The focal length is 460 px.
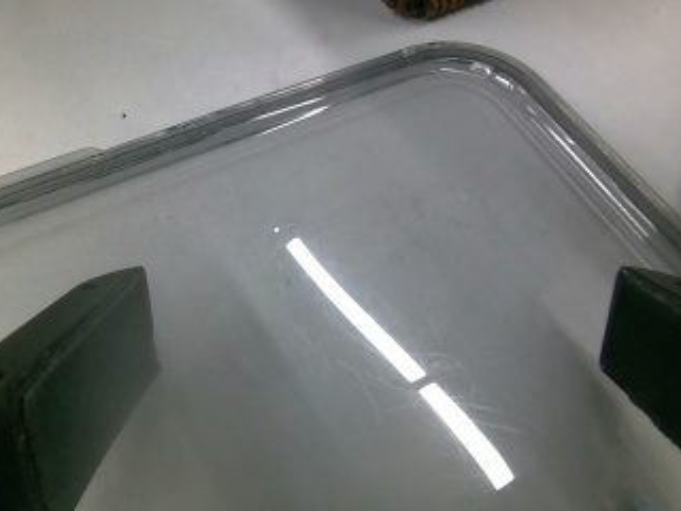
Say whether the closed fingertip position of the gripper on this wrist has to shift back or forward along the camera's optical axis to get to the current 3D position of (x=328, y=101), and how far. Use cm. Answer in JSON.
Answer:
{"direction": "forward", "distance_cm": 2.7}

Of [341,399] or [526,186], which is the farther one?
[526,186]

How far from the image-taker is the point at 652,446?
3.71 inches

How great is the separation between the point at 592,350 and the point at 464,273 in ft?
0.107

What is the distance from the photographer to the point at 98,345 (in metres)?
0.065

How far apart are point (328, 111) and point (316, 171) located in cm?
2.2

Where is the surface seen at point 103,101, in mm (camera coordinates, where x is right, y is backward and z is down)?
(-74, -142, -48)

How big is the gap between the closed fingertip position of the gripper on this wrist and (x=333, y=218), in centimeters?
2.0

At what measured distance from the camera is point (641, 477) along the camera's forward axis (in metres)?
0.092

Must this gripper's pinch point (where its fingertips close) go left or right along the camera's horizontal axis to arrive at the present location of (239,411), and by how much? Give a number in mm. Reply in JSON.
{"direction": "left", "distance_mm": 29}

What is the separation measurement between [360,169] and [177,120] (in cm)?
5.8

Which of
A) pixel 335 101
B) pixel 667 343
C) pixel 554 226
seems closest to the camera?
pixel 667 343

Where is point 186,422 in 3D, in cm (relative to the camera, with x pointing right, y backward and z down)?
(-3.3, -9.7, 3.5)

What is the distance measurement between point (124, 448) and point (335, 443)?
4.3 centimetres

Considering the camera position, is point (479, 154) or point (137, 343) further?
point (479, 154)

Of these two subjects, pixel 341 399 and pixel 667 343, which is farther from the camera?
pixel 341 399

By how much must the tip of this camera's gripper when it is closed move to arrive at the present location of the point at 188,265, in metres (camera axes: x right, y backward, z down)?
(-0.046, -0.002, -0.004)

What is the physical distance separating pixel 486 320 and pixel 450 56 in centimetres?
8.8

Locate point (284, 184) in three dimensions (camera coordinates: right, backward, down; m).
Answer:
(-0.015, -0.126, -0.019)

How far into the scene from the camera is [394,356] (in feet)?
0.339

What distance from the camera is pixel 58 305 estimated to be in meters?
0.068

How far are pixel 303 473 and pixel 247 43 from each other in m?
0.132

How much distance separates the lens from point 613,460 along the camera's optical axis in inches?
3.66

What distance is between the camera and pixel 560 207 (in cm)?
12.2

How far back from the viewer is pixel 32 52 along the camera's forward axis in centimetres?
15.4

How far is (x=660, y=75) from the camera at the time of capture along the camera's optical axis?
5.76 inches

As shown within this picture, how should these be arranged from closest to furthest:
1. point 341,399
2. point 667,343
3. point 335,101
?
point 667,343 → point 341,399 → point 335,101
